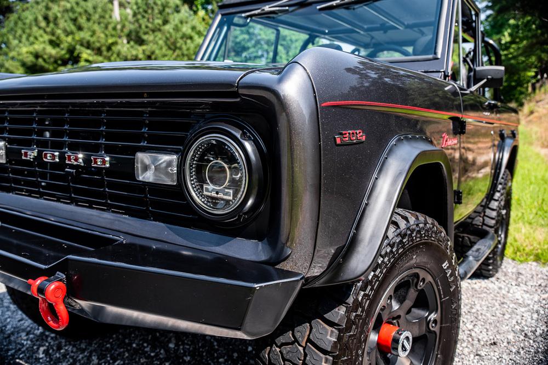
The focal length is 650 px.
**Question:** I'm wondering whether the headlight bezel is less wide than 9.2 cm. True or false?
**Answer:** False

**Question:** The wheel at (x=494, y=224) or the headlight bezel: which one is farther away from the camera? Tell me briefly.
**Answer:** The wheel.

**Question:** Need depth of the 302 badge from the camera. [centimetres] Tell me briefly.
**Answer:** Its depth is about 178 cm.

